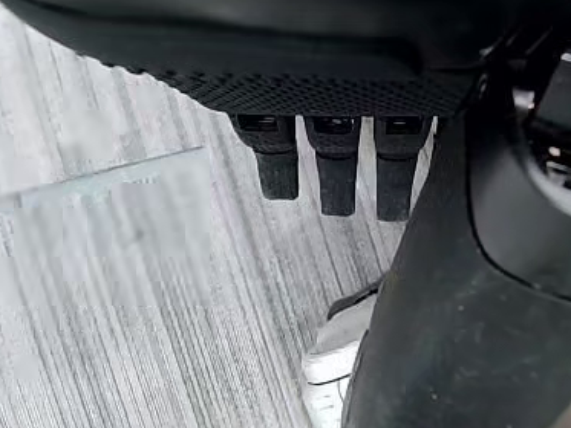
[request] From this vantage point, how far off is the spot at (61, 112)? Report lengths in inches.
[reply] 26.8in
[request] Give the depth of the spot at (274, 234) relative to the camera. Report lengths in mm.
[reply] 660mm
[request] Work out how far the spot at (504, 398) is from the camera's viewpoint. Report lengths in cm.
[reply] 7.2cm
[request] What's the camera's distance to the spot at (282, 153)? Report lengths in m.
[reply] 0.154m
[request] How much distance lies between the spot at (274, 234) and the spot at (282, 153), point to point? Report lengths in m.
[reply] 0.509m
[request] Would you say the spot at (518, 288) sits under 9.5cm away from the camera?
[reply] yes
